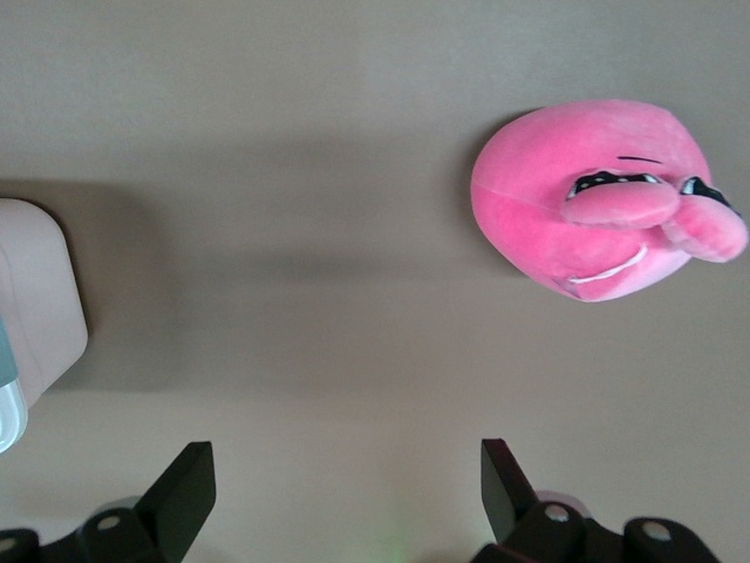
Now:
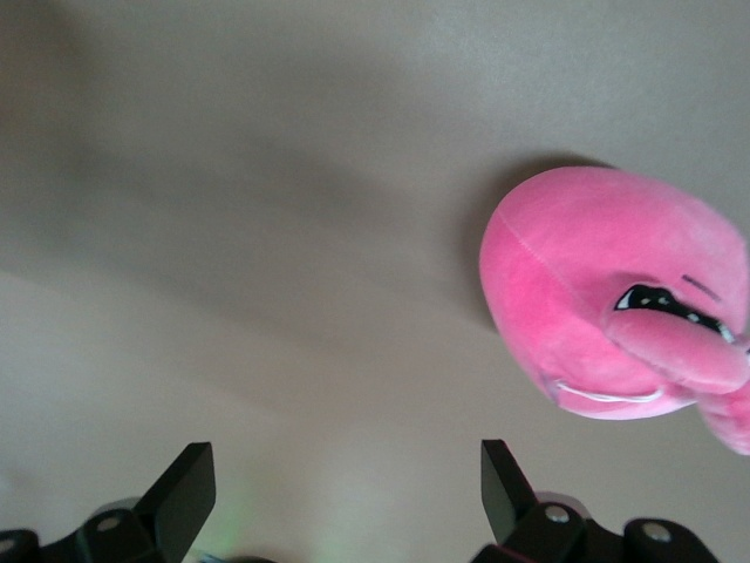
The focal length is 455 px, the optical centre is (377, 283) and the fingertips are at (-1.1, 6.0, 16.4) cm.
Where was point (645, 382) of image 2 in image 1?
[630, 246]
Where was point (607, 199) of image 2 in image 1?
[538, 132]
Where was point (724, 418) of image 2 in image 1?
[688, 240]
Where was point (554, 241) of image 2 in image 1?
[513, 178]
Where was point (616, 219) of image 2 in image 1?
[549, 142]
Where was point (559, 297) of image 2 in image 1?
[535, 215]
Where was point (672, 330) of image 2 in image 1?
[603, 193]
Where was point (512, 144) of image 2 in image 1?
[464, 128]
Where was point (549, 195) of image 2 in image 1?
[498, 150]
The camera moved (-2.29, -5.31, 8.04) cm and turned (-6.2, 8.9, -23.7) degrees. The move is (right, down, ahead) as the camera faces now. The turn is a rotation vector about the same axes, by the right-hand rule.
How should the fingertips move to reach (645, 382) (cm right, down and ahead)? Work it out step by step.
Match in image 1: (630, 246)
Lens distortion: small
Without the rotation = (630, 246) rotated by (6.2, -8.9, 23.7) degrees = (550, 286)
Disparity in y = 286 − 382 = -96 px
Pixels from centre = 286 − 283 = 3 px
Depth = (focal length × move down − pixels from centre × move ahead) ÷ disparity = (455 × (-5.31) − 3 × 8.04) ÷ (-96) = (-2416.05 − 24.12) ÷ (-96) = -2440.17 ÷ (-96) = 25.4 cm
Right of the camera ≈ 15.1 cm
Down from the camera ≈ 5.6 cm
From the fingertips = (right, down, depth) − fingertips = (15.1, 5.6, 25.4) − (-1.1, 6.0, 16.4) = (16.2, -0.4, 9.0) cm
Between the fingers? no
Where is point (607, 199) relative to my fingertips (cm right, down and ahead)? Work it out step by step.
Match in image 1: (538, 132)
Lens distortion: small
Without the rotation = (538, 132) rotated by (6.2, -8.9, 23.7) degrees = (523, 149)
Disparity in x = 523 − 607 = -84 px
Pixels from centre = 523 − 377 = 146 px
Depth = (focal length × move right − pixels from centre × move ahead) ÷ disparity = (455 × (-2.29) − 146 × 8.04) ÷ (-84) = (-1041.95 − 1173.84) ÷ (-84) = -2215.79 ÷ (-84) = 26.4 cm
Right of the camera = (x − centre x) × depth ÷ focal length = (607 − 377) × 26.4 ÷ 455 = 13.3 cm
Down from the camera = (y − centre y) × depth ÷ focal length = (199 − 283) × 26.4 ÷ 455 = -4.9 cm
From the fingertips = (right, down, depth) − fingertips = (13.3, -4.9, 26.4) − (-1.1, 6.0, 16.4) = (14.4, -10.9, 10.0) cm
Between the fingers? no
